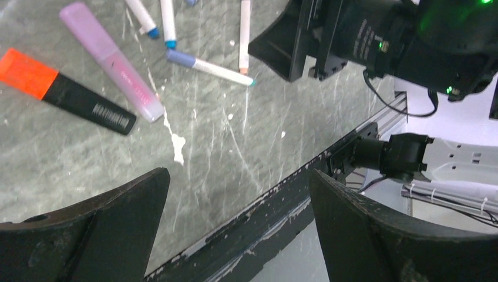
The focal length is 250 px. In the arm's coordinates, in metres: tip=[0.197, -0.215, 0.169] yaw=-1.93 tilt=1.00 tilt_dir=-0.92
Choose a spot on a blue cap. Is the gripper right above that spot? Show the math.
Blue cap: pixel (177, 57)
Where the gripper would land: (146, 146)
Error right in the picture ≈ 0.031 m
Error up in the picture ≈ 0.097 m
Picture right, in the arm's axes = (cos(yaw), sin(yaw)) = (cos(-1.93), sin(-1.93)) = (-0.352, -0.936)
Picture up, in the arm's axes = (-sin(yaw), cos(yaw)) = (0.936, -0.352)
Move = error right · picture right + error up · picture up = 0.031 · (-0.352, -0.936) + 0.097 · (0.936, -0.352) = (0.080, -0.063) m
Target = tip + move = (0.197, -0.215) + (0.080, -0.063) = (0.277, -0.278) m
Length of the move = √(0.080² + (-0.063)²) = 0.102 m
Lined up (within 0.02 m)? 0.102 ≥ 0.02, so no
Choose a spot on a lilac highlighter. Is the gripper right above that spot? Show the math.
Lilac highlighter: pixel (78, 19)
Where the gripper would land: (146, 146)
Error right in the picture ≈ -0.060 m
Error up in the picture ≈ 0.113 m
Picture right, in the arm's axes = (cos(yaw), sin(yaw)) = (cos(-1.93), sin(-1.93)) = (-0.352, -0.936)
Picture up, in the arm's axes = (-sin(yaw), cos(yaw)) = (0.936, -0.352)
Move = error right · picture right + error up · picture up = -0.060 · (-0.352, -0.936) + 0.113 · (0.936, -0.352) = (0.127, 0.016) m
Target = tip + move = (0.197, -0.215) + (0.127, 0.016) = (0.324, -0.199) m
Length of the move = √(0.127² + 0.016²) = 0.128 m
Lined up (within 0.02 m)? 0.128 ≥ 0.02, so no
